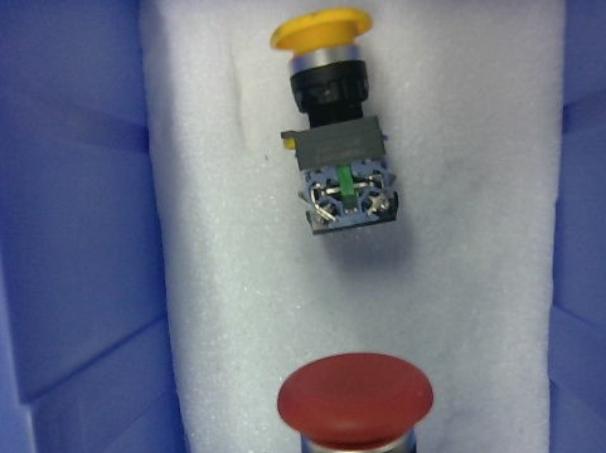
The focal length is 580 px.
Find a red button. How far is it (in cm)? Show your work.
Position in the image: (358, 399)
Edges: (277, 401), (432, 401)
Span in the image = 432 − 277 = 155 px
Physical span ≈ 3.8 cm
Depth = focal length × physical span ÷ span in the image = 580 × 3.8 ÷ 155 = 14.2 cm
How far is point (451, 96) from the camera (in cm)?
24.1
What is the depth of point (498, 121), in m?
0.241
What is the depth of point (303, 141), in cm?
21.7
